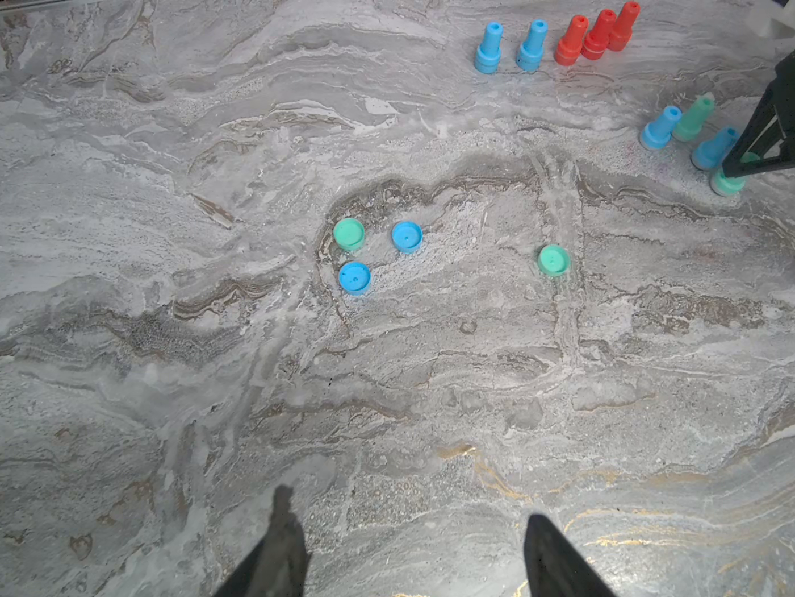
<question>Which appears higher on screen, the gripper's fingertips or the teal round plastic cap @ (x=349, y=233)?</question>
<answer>The teal round plastic cap @ (x=349, y=233) is higher in the camera image.</answer>
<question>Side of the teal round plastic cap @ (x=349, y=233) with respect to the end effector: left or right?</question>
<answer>My answer: left.</answer>
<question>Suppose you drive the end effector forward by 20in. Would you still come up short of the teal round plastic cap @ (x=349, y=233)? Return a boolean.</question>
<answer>false</answer>
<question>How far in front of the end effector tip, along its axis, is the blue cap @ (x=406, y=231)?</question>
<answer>10.7in from the fingertips.</answer>
